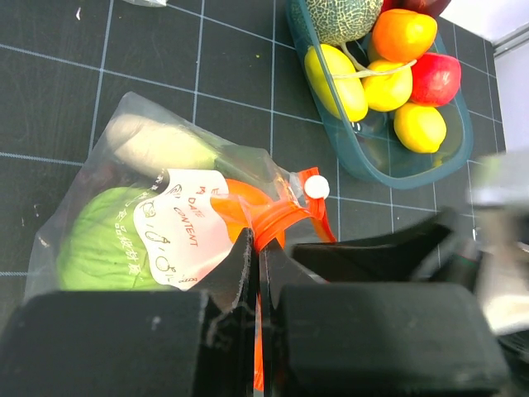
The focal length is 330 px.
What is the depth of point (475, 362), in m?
0.030
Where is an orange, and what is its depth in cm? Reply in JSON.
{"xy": [405, 33], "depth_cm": 40.3}
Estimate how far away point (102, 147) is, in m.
0.331
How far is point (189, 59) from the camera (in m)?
0.397
